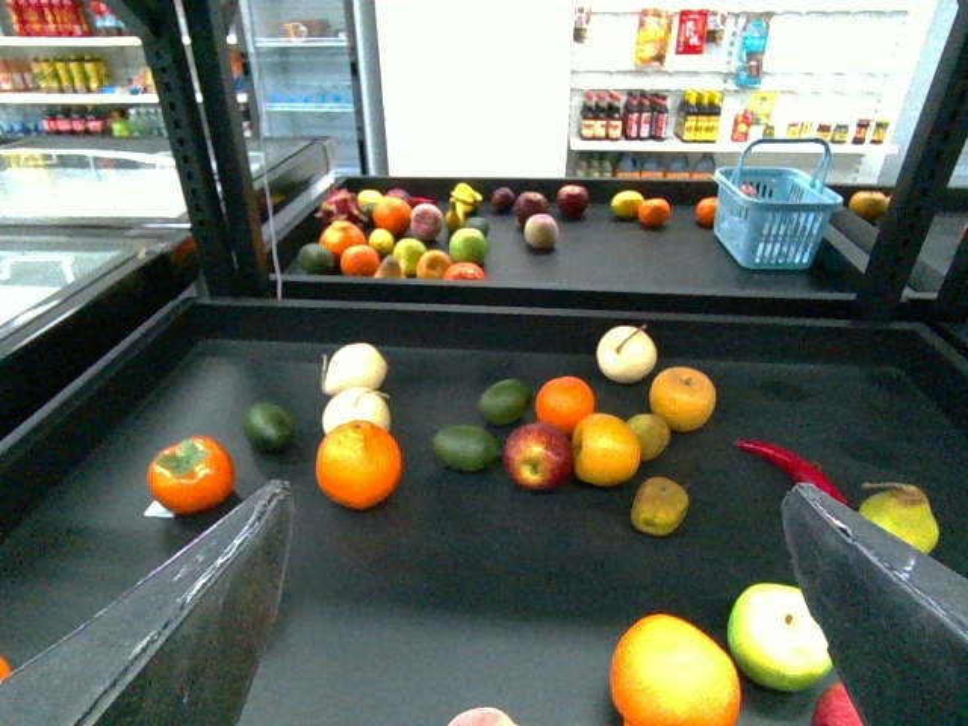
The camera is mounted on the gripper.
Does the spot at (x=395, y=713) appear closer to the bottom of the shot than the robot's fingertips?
Yes.
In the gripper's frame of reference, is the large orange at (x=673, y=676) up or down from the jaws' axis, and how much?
Looking through the wrist camera, the vertical separation between the gripper's forward line and the large orange at (x=673, y=676) is 0.342 m down.
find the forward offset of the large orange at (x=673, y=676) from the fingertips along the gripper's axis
To be level with the large orange at (x=673, y=676), the gripper must still advance 0.190 m.
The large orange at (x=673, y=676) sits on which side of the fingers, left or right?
To reach the large orange at (x=673, y=676), the hand has to go right.
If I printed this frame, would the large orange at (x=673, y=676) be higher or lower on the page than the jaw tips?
In the frame, the large orange at (x=673, y=676) appears lower than the jaw tips.
